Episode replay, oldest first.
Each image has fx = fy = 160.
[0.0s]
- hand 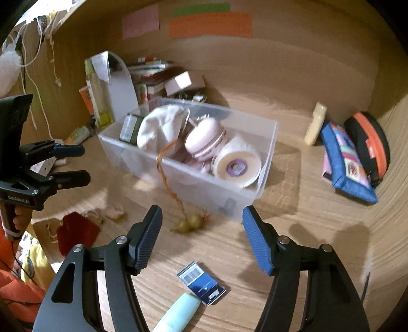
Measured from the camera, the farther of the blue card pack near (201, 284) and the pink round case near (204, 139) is the pink round case.
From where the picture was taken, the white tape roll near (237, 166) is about 20.4 cm away.
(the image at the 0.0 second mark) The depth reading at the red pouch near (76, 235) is 15.5 cm.
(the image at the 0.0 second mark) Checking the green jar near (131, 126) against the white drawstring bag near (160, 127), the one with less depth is the white drawstring bag.
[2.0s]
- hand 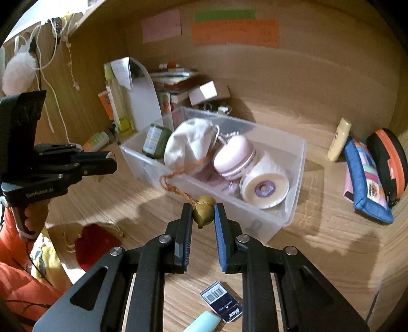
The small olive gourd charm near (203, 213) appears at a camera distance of 11.6 cm.
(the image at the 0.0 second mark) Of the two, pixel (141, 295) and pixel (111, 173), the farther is pixel (111, 173).
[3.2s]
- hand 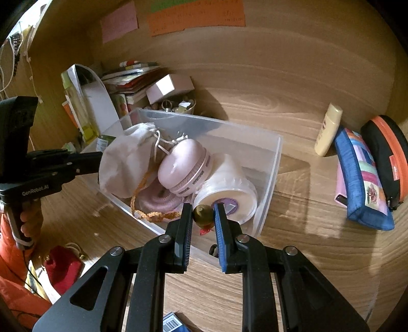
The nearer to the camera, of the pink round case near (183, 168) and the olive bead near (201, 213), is the olive bead.
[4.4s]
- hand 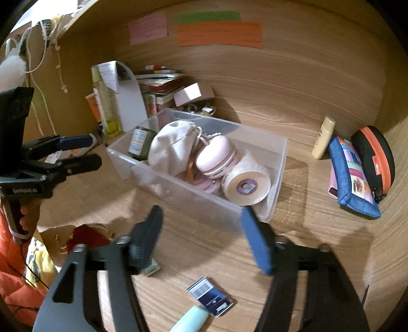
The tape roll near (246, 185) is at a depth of 20.5 cm.
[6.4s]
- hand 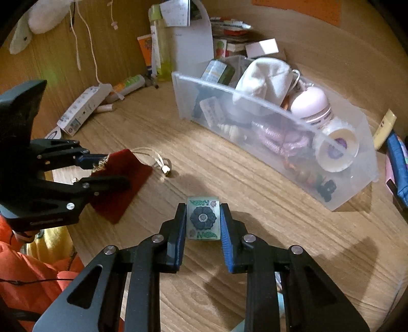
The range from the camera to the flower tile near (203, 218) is 11.1 cm.
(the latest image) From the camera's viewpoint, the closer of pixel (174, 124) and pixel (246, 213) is pixel (246, 213).
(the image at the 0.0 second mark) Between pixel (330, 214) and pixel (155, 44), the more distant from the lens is pixel (155, 44).
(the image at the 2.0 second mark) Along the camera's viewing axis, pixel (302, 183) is 23.9 cm out.
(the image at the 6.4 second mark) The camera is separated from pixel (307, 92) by 13.3 cm.
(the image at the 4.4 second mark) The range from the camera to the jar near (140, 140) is 24.6 cm.
